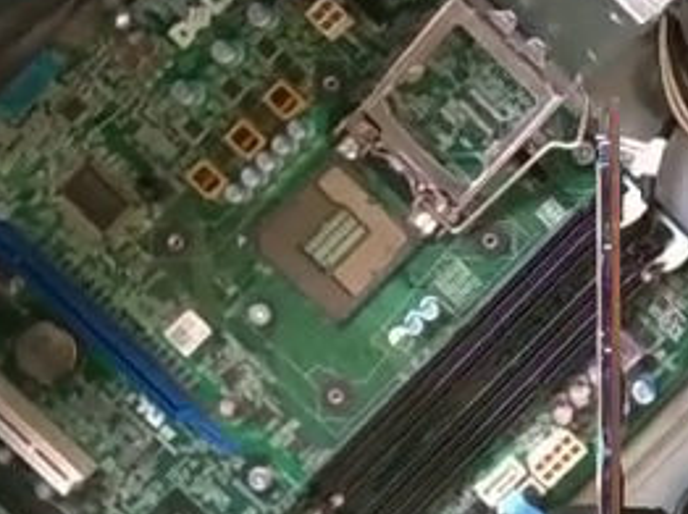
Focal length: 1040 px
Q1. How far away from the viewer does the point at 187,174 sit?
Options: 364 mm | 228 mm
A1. 364 mm

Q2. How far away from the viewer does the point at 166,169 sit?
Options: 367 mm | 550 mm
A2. 367 mm

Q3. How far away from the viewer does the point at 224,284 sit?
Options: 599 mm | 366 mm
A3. 366 mm

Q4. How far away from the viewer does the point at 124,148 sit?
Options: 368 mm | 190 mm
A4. 368 mm

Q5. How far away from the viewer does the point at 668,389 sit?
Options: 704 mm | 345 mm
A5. 345 mm

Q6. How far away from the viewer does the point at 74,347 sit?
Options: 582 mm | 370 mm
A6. 370 mm

